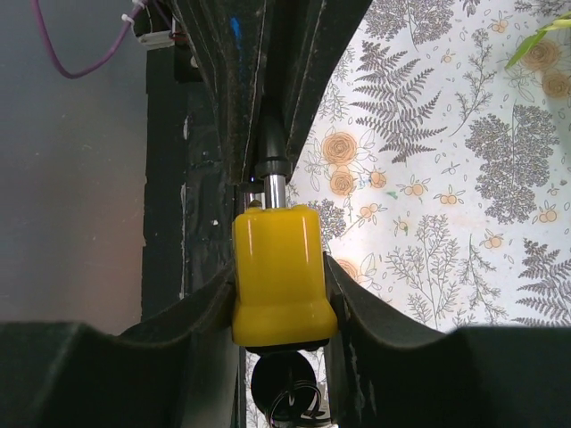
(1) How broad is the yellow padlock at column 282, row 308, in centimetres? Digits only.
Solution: 2
